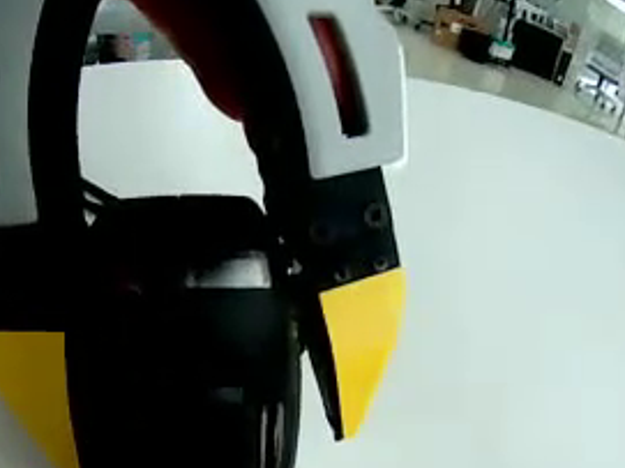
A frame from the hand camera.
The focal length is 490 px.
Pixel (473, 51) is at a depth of four hundred three centimetres.
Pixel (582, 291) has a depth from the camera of twenty-seven centimetres.
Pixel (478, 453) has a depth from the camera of seventeen centimetres.
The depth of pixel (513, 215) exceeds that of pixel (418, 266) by seven centimetres.
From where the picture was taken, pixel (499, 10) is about four hundred ten centimetres away.
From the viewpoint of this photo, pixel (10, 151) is eight centimetres away.
